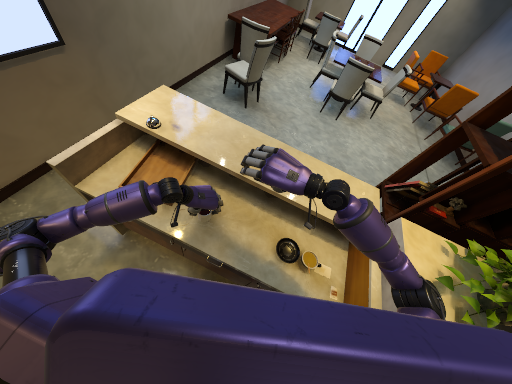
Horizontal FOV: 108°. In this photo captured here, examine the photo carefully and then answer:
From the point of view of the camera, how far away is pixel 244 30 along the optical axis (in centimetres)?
289.5

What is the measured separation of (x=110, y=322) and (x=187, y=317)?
1.29 inches

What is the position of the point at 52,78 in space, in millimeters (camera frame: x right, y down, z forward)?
(-1714, -956, 1570)

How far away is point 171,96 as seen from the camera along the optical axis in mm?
1341

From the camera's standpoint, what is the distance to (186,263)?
1711mm

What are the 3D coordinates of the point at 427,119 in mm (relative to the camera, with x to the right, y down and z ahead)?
(4540, -1919, 4933)

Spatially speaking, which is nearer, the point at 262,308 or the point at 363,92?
the point at 262,308

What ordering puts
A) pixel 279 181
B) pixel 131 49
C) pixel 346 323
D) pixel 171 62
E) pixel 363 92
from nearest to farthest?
pixel 346 323, pixel 279 181, pixel 131 49, pixel 171 62, pixel 363 92

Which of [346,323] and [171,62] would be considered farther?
[171,62]

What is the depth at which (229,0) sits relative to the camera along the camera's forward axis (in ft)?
10.80

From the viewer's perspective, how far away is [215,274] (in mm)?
1720

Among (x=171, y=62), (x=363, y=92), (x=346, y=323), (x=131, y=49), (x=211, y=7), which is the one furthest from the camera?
(x=363, y=92)

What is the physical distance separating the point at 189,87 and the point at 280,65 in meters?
2.55

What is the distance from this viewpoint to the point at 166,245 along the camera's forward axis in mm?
1581

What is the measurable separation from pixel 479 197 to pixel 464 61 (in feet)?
24.17

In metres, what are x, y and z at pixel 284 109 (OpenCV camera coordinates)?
(0.537, -1.555, 3.513)

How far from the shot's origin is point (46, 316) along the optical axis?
0.26 meters

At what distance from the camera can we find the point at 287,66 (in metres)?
4.60

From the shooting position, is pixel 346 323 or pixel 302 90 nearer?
pixel 346 323

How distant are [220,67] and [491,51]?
264.89 inches

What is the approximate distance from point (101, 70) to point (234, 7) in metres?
3.02

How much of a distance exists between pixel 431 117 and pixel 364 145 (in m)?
3.36

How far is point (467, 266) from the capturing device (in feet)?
3.12
